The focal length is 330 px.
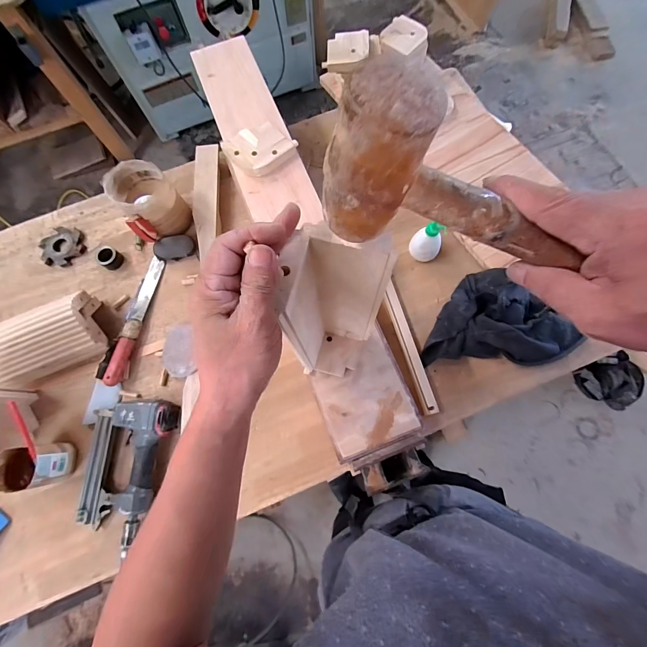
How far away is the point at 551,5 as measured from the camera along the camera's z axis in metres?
1.642

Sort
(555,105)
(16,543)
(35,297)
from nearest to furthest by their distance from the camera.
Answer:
1. (16,543)
2. (35,297)
3. (555,105)

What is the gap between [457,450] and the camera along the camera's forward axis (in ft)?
4.418

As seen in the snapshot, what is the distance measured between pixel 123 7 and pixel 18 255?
107.4 cm

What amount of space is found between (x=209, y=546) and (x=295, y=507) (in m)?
1.175

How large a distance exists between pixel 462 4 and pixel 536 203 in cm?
213.1

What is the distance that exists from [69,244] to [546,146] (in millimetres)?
1829

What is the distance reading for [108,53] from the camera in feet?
4.310

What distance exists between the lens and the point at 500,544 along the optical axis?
0.301 m

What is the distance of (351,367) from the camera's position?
0.601m

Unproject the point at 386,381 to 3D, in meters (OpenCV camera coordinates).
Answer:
(0.115, 0.107, 0.600)

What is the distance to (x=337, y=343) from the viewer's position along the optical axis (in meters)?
0.604

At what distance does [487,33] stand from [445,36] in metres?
0.205

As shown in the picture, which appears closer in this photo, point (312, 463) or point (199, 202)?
point (312, 463)

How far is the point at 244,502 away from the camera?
2.005 ft

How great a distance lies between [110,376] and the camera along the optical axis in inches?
25.82

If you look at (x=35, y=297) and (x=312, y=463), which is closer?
(x=312, y=463)

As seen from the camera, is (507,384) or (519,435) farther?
(519,435)

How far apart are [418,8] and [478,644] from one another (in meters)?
2.520

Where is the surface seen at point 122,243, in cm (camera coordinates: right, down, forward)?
(-47.5, -18.9, 77.7)

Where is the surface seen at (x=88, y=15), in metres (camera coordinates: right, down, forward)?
(-0.865, -1.135, 1.211)

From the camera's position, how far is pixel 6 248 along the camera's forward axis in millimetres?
789

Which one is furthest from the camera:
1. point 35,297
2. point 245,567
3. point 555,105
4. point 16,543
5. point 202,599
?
point 555,105
